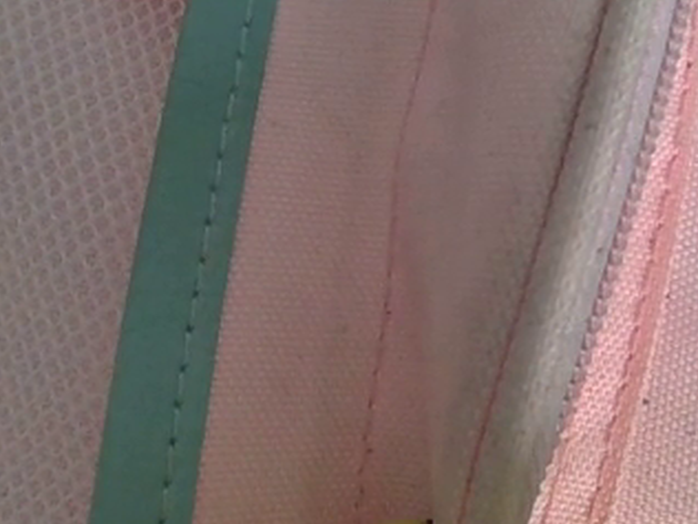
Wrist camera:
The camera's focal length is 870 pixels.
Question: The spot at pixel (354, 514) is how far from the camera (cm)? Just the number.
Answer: 11.4

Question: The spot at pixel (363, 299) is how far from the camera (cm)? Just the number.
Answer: 12.0

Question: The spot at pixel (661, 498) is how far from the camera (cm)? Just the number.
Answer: 9.9

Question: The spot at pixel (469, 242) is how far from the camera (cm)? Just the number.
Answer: 9.4

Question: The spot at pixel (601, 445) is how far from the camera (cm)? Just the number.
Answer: 9.7

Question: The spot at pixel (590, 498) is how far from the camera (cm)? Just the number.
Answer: 9.7

